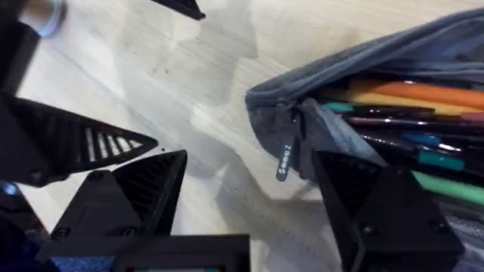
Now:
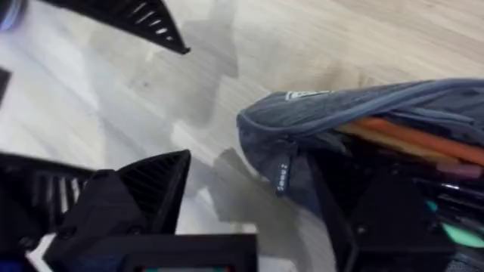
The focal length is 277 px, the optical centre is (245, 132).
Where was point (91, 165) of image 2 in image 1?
hidden
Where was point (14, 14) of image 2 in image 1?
[55, 21]
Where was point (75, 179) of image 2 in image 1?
[92, 127]
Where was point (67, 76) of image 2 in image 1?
[98, 71]
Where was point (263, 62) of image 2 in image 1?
[277, 39]
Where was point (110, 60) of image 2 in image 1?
[135, 53]
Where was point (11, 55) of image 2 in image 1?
[52, 58]
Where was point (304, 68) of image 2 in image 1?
[318, 40]
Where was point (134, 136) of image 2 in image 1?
[155, 120]
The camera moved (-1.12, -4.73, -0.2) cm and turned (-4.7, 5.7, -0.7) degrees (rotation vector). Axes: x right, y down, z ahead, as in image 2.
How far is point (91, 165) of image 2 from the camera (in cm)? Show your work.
In image 1: hidden, so can't triangulate
Estimated depth ≈ 34.4 cm
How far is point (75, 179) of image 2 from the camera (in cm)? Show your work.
In image 1: (92, 127)
Lens distortion: small
Corrected for the turn = (92, 127) rotated by (4.7, -5.7, 0.7) degrees = (53, 101)
Parallax in y = 101 - 179 = -78 px
Pixels from centre = 101 - 132 = -31 px
Depth = (focal length * move down - pixels from centre * move ahead) / parallax = (277 * (-4.73) - (-31) * (-0.2)) / (-78) = (-1310.21 - 6.2) / (-78) = -1316.41 / (-78) = 16.9 cm
